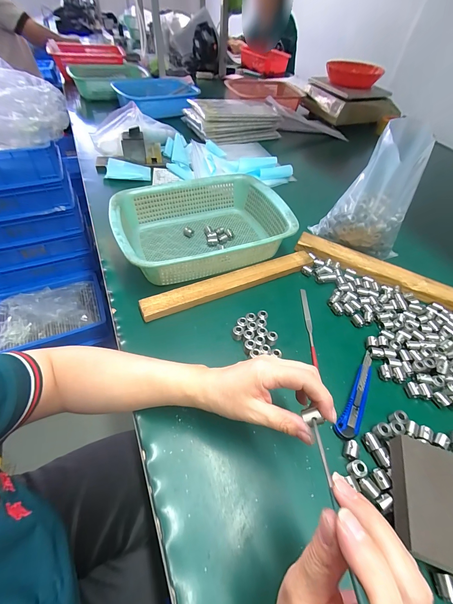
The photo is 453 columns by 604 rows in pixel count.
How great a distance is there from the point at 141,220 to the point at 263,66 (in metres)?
1.473

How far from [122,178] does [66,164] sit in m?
0.861

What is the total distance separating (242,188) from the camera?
55.1 centimetres

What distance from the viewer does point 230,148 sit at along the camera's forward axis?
2.762 feet

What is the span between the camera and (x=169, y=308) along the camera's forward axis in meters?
0.404

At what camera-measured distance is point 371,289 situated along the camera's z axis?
0.459m

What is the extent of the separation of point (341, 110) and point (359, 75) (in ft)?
0.461

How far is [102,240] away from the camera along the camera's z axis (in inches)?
24.04

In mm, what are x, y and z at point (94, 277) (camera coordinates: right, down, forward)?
(-561, -105, 1149)

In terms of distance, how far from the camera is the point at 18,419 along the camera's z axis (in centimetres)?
26.2

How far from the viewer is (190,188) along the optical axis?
527mm

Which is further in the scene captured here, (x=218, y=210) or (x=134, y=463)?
(x=218, y=210)

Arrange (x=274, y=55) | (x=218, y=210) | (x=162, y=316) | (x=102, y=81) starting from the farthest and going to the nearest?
1. (x=274, y=55)
2. (x=102, y=81)
3. (x=218, y=210)
4. (x=162, y=316)

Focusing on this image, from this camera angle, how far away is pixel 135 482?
32.8cm

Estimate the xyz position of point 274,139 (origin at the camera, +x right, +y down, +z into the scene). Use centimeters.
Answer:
(15.9, -53.9, 89.6)

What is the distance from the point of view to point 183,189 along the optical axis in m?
0.518

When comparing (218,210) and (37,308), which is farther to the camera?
(37,308)

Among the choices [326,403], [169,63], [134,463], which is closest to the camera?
[326,403]

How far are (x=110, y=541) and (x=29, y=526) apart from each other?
157mm

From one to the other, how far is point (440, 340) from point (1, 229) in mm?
1198

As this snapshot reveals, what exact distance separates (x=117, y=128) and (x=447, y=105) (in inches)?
73.35

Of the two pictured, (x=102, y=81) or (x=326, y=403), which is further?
(x=102, y=81)

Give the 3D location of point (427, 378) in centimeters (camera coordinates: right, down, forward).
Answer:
(26.7, 10.2, 35.9)
